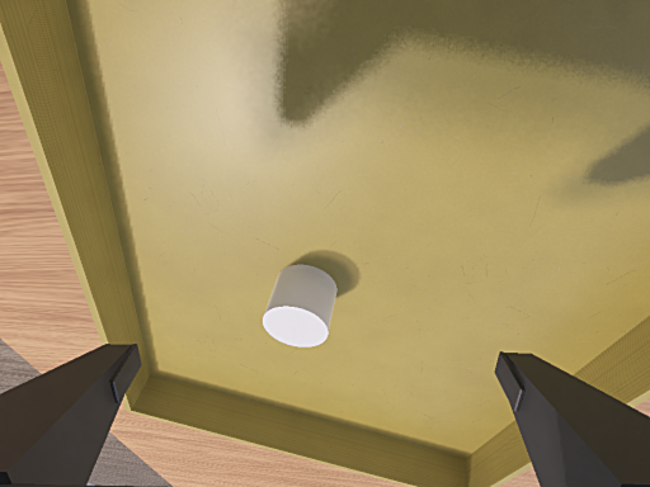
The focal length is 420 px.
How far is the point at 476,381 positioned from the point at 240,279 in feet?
0.451

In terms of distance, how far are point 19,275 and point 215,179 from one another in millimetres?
162

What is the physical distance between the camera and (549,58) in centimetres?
11.3

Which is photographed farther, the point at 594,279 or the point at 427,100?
the point at 594,279

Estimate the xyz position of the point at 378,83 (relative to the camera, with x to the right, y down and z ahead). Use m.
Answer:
(0.016, -0.048, 0.126)

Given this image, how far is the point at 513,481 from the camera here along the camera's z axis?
0.314m

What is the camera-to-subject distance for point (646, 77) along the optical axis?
11.2 cm

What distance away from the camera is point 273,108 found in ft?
0.452

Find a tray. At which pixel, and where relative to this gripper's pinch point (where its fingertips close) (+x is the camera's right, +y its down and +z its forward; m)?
(364,180), offset (0.016, -0.054, 0.036)

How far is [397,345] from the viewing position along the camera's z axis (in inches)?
8.53

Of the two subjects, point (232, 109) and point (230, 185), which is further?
point (230, 185)

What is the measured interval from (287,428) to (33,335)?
18.9 cm

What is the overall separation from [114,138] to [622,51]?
0.165 meters

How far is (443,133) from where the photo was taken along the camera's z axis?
133 millimetres

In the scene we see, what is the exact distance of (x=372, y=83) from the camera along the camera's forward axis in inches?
4.97

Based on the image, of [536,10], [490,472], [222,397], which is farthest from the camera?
[222,397]

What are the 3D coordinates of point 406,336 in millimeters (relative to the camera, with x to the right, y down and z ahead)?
(41, 47, 210)

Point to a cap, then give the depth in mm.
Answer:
[301,306], 170 mm

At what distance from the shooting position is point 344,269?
185 millimetres
